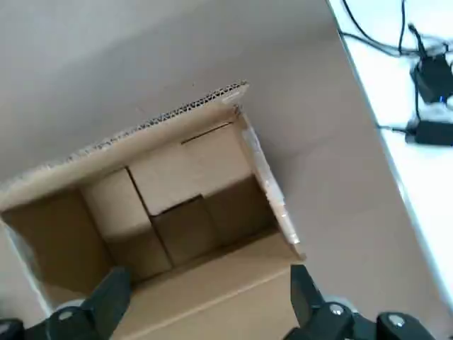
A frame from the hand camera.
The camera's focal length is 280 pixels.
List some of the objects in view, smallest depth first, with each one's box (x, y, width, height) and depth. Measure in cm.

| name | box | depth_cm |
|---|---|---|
| black power adapter | [405, 120, 48, 27] | 53.5 |
| black power adapter | [411, 55, 42, 48] | 54.4 |
| open cardboard box | [0, 83, 303, 256] | 54.5 |
| black cable | [408, 23, 20, 36] | 54.5 |

